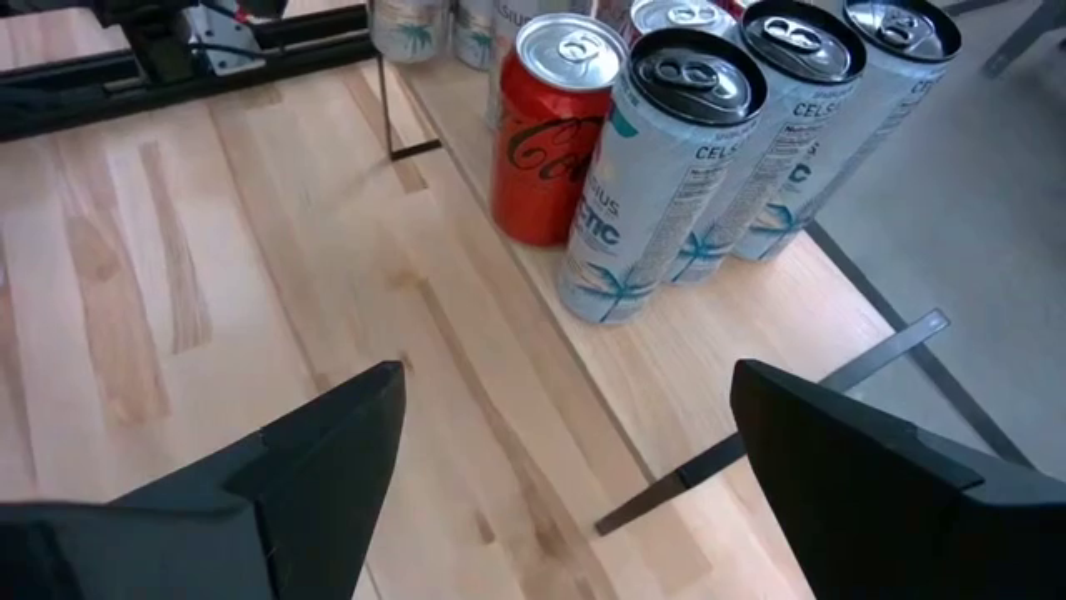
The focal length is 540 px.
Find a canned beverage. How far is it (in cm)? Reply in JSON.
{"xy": [690, 85], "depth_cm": 19.8}
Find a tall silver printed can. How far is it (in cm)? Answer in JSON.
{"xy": [408, 32], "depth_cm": 36.7}
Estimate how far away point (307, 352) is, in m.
0.44
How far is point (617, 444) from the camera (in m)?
0.43
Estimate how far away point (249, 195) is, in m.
0.51
